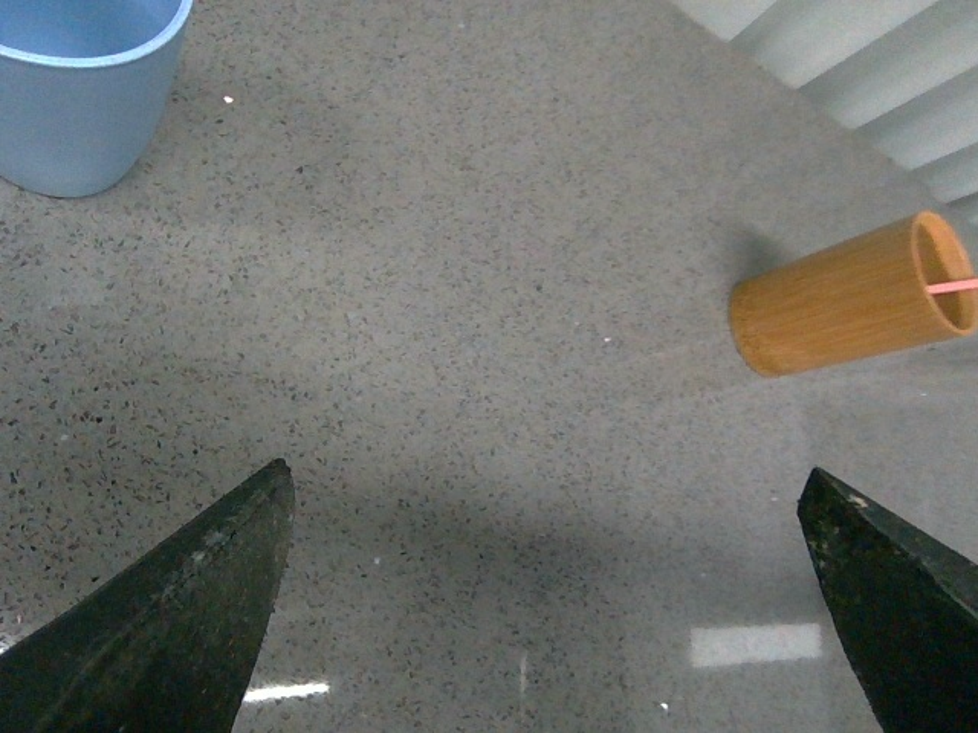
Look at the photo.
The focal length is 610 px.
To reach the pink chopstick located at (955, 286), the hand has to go right.
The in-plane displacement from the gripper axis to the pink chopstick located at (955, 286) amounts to 28cm to the right and 7cm down.
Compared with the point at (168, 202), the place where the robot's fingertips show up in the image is lower.
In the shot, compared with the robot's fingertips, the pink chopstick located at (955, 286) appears higher.
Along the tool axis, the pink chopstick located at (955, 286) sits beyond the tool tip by 27cm.
